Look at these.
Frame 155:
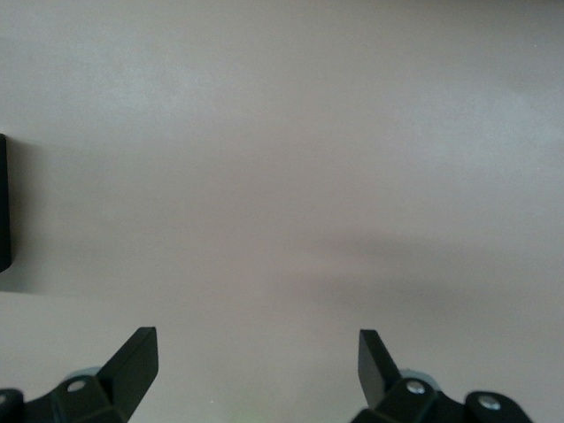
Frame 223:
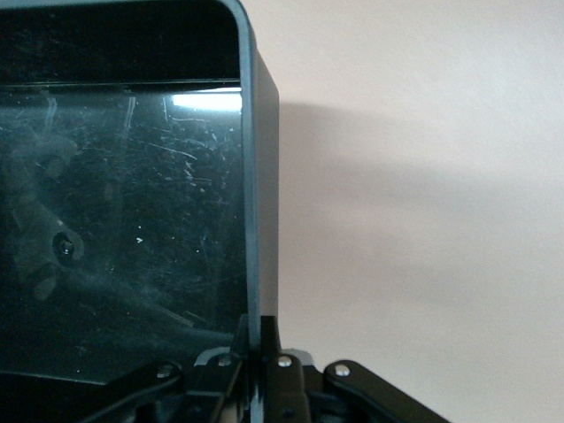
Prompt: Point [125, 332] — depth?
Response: 263 mm

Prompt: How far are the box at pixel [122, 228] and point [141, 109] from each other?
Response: 86 mm

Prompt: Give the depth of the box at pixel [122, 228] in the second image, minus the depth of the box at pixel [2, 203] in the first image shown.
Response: -288 mm

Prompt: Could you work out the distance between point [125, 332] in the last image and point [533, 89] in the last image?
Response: 374 mm

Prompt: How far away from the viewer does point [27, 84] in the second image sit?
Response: 234 mm

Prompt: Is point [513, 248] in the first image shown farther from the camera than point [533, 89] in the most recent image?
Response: yes

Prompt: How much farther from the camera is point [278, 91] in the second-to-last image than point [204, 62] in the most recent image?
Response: 358 mm

